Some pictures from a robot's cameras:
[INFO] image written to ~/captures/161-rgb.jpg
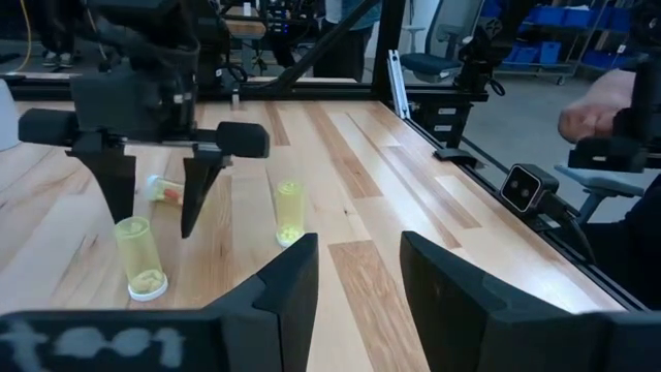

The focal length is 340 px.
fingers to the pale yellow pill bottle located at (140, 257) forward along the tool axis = 108 mm
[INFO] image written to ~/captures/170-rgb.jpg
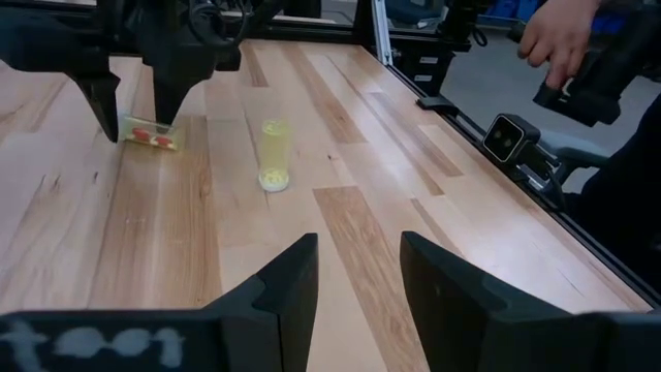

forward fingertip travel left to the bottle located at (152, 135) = 223 mm
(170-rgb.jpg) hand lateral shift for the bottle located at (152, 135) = left by 186 mm
